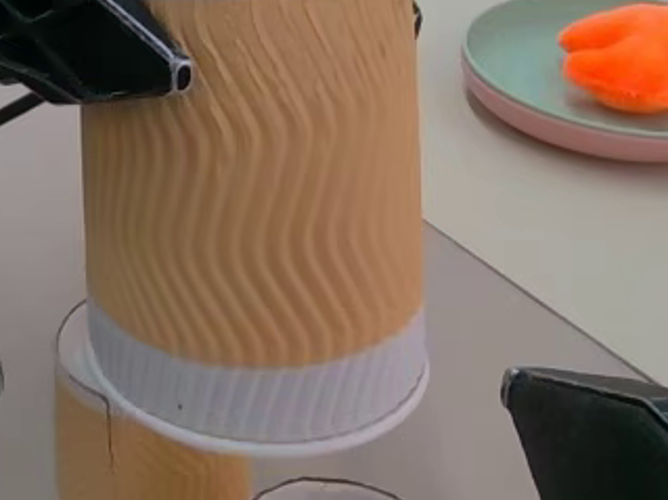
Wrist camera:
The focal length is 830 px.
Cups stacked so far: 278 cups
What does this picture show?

A tan ripple-textured cup with a white band is held upside down by a black gripper above other cups, with a bright orange object on a plate in the background.

Which has the lower depth value, pixel [562, 24] or pixel [185, 398]?

pixel [185, 398]

Is the ribbed yellow-orange paper cup at [248, 176] less than 0.29 m from the camera? Write 1 for yes and 0 for no.

1

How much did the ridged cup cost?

The photo can't tell us what the cup cost.

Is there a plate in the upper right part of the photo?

Yes, there is.

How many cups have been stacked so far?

278 cups

